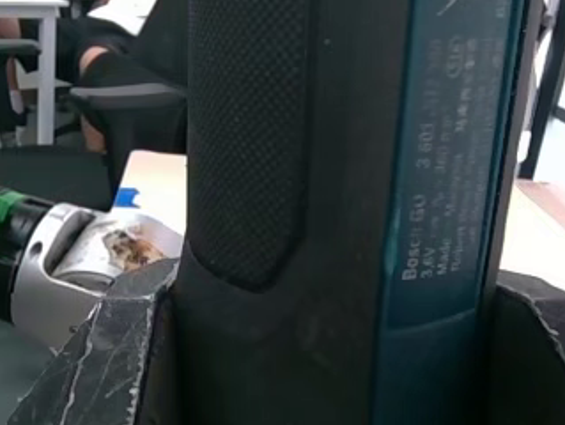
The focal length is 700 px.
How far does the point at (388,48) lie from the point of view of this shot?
~0.061 m

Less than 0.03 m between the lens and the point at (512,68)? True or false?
False

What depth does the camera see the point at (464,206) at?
~0.068 m

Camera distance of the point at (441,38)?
~0.061 m

